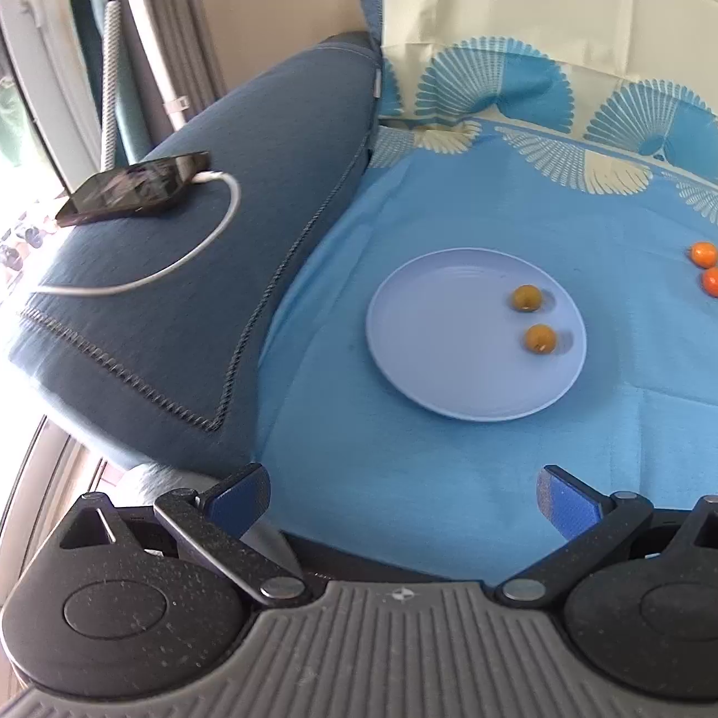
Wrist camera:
the phone depth (from camera): 256 mm
the dark blue cushion compared to the pale blue plate, nearer: the dark blue cushion
the pale blue plate physical width: 193 mm
